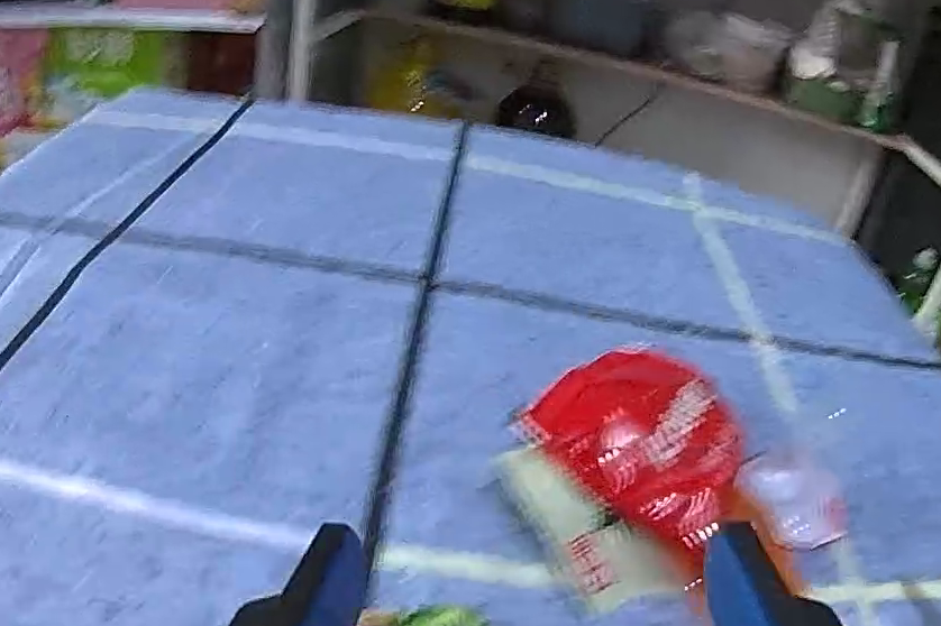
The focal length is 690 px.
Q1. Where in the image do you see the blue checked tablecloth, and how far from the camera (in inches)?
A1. x=93, y=393, 8.5 in

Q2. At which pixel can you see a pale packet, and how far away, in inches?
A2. x=582, y=539, 7.9 in

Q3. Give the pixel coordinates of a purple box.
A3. I can't find the purple box in this picture.

